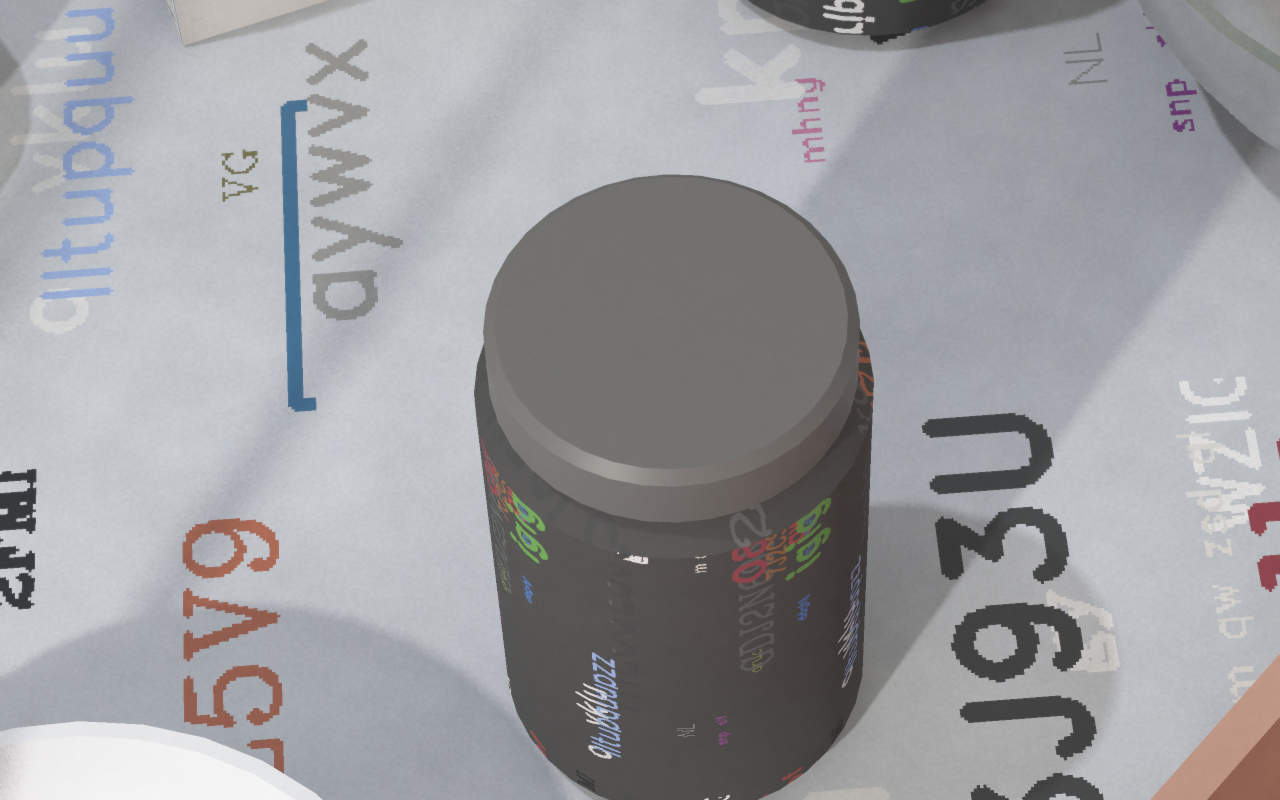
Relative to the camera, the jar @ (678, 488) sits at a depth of 23.9 inches.
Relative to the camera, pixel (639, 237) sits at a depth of 24.9 inches.
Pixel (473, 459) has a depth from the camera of 29.4 inches.
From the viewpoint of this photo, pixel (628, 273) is 24.7 inches away.
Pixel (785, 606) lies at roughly 25.4 inches from the camera.
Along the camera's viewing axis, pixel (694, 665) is 25.6 inches out.
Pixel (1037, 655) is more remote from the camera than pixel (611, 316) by 3.8 inches.
